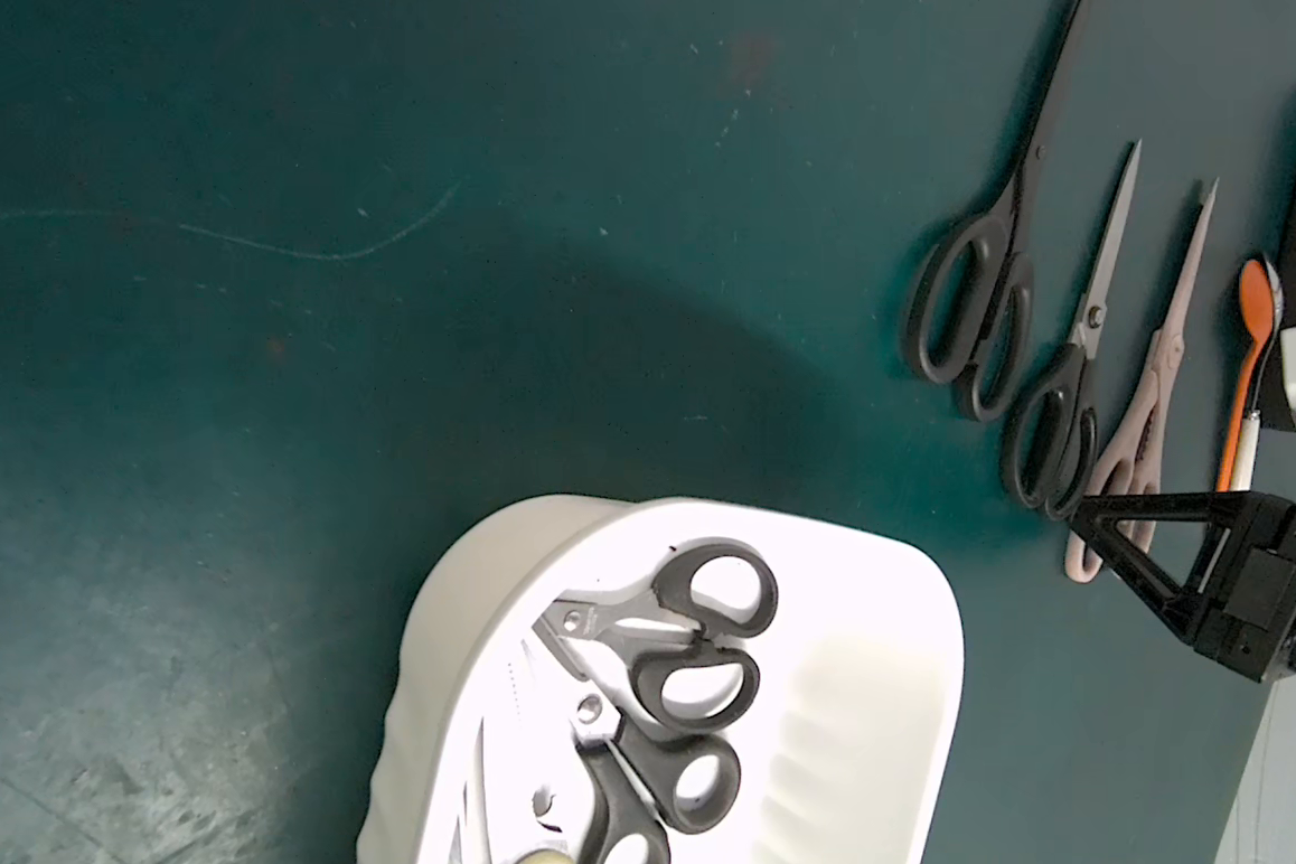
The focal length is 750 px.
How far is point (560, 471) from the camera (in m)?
0.208
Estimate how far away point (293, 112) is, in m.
0.157
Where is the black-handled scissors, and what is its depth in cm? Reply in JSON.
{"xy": [1048, 444], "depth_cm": 34.2}
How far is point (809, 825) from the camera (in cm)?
25.2
